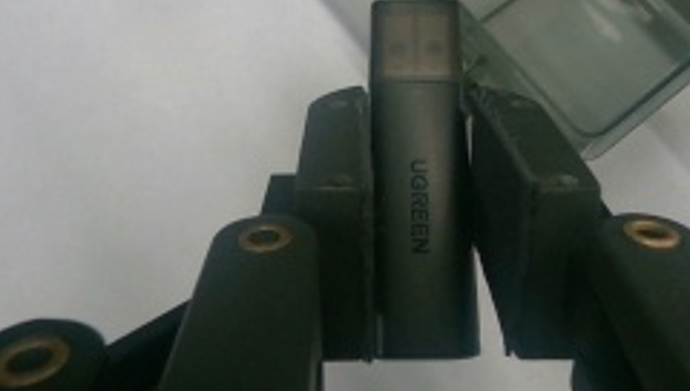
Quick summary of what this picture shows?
Two black gripper jaws are on either side of a dark UGREEN USB device, with a clear plastic container behind it on a pale surface.
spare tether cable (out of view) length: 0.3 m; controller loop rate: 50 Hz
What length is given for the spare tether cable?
The spare tether cable is listed as 0.3 m long.
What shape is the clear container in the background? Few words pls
rectangular with rounded corners
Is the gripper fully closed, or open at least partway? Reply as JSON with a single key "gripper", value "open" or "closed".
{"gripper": "open"}
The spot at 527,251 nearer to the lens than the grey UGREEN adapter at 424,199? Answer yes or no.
Yes
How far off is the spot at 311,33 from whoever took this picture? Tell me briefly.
It's about 17.5 centimetres away.
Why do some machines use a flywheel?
A flywheel stores rotational energy so the machine's speed stays smooth when the load or drive varies.
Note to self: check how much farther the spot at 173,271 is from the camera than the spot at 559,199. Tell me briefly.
8.9 centimetres behind.
